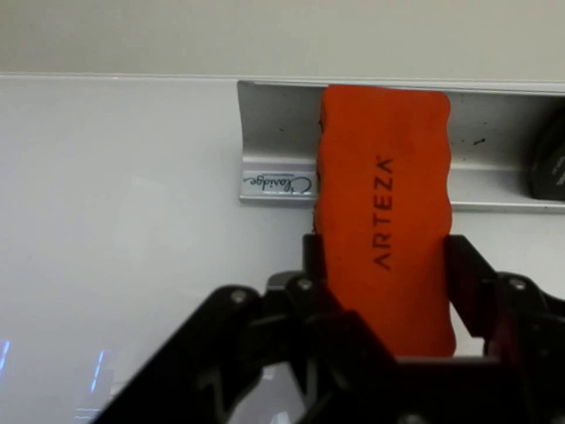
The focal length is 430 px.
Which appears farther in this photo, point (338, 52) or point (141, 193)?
point (338, 52)

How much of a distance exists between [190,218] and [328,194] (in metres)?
0.096

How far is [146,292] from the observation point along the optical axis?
21.5cm

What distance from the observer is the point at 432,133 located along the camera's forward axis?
0.171 m

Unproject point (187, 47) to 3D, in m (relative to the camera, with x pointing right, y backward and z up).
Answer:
(-0.062, -0.287, 0.108)

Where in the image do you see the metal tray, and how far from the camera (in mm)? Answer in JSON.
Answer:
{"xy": [276, 124], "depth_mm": 216}

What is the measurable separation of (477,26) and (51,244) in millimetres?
301

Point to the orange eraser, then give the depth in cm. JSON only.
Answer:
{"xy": [385, 177], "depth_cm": 16.6}

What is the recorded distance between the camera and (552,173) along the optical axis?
0.211 metres

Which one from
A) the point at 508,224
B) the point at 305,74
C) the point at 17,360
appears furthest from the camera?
the point at 305,74

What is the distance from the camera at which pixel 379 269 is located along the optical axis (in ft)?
0.517

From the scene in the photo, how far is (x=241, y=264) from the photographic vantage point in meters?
0.222

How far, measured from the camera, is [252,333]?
0.375 ft

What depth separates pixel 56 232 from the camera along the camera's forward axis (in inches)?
8.98

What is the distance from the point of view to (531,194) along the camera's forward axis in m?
0.227

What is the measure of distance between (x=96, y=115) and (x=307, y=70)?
0.132 meters

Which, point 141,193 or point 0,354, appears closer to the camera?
point 0,354

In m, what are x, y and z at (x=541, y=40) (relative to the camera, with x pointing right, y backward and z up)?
(0.176, -0.286, 0.117)

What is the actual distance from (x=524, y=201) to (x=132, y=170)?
0.215 m

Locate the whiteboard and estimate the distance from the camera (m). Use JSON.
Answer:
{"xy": [71, 235], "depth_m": 0.228}
